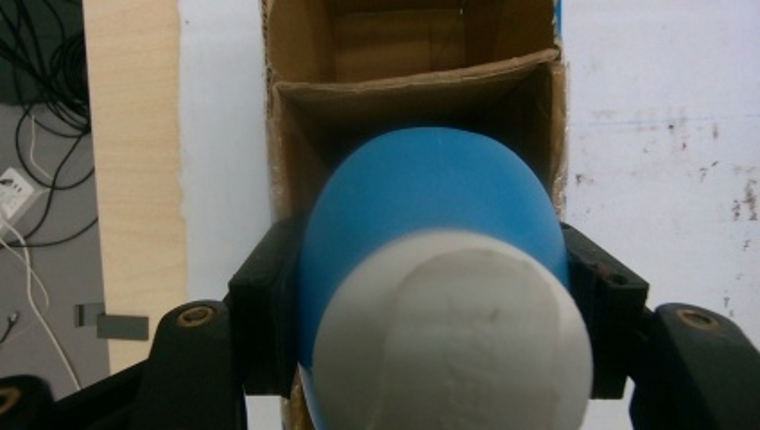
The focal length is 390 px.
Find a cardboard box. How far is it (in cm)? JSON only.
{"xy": [384, 67], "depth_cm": 28.9}
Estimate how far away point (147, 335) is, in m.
0.34
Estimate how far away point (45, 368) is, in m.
1.05
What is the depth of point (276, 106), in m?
0.13
